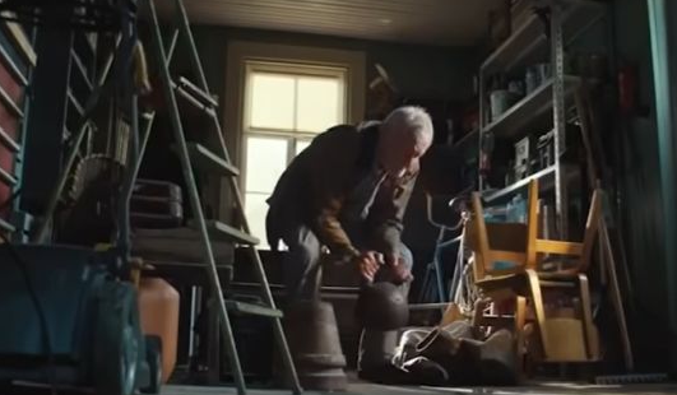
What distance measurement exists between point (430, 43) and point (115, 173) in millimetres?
4682

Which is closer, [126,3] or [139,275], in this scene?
[126,3]

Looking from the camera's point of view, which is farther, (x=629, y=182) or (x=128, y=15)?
(x=629, y=182)

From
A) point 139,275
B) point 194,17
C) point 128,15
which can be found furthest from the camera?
point 194,17

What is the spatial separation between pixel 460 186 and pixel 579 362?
8.32 feet

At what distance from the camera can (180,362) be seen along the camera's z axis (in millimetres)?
4216

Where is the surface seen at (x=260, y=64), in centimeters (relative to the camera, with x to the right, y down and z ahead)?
(-60, -102, 642)

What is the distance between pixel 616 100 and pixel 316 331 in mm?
2407

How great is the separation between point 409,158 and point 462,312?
175 cm

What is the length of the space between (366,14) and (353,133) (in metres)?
3.04

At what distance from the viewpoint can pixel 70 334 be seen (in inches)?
60.8

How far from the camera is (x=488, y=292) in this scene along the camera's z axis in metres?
4.02

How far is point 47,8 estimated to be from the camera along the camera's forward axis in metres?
1.70

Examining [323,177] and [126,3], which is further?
[323,177]

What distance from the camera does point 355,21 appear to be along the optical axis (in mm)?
6192

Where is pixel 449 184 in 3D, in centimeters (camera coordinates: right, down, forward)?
(82, -10, 623)

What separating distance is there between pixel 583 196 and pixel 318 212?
1899 millimetres

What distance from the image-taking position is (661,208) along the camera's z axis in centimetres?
397

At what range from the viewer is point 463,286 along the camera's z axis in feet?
16.5

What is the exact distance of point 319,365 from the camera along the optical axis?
2.68 m

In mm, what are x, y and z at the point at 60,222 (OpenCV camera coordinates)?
(-1109, 99, 3352)

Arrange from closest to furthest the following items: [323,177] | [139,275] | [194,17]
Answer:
1. [139,275]
2. [323,177]
3. [194,17]

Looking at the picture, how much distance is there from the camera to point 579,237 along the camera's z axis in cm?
447
